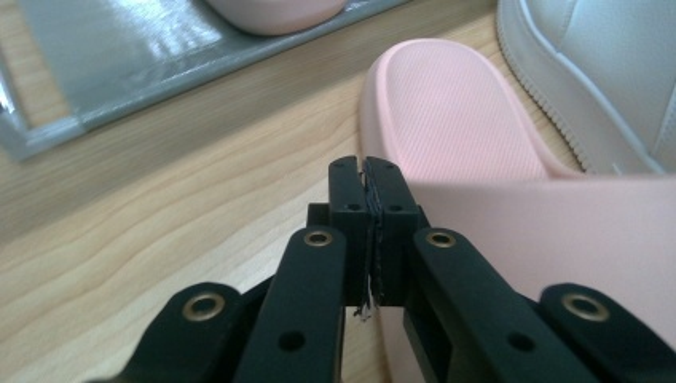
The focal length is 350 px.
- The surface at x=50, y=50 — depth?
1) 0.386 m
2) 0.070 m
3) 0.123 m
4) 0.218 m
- 4)
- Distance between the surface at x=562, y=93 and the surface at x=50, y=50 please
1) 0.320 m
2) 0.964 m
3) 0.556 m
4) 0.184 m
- 1)
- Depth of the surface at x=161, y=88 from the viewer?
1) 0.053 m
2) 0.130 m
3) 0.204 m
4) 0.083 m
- 3)
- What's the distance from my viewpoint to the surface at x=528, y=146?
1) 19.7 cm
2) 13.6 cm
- 1)
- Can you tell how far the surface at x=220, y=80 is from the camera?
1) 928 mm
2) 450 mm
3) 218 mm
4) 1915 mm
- 3)
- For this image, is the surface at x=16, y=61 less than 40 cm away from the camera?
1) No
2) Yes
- 2)
